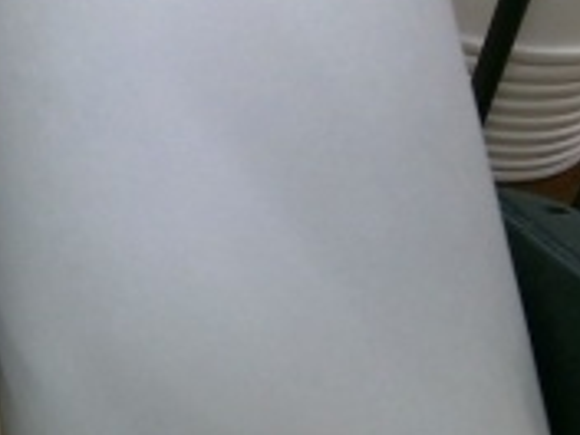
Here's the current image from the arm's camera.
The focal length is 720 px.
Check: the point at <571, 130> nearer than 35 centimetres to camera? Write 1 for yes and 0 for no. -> 1
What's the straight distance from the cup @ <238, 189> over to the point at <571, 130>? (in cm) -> 17.0 centimetres
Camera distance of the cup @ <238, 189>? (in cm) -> 5.6 centimetres
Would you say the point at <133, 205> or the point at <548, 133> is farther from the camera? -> The point at <548, 133>
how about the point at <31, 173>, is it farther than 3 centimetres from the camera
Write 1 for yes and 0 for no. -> 1
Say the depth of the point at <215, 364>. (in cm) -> 5.5 centimetres
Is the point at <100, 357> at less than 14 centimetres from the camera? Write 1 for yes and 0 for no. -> 1
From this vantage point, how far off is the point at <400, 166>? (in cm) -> 6.0 centimetres
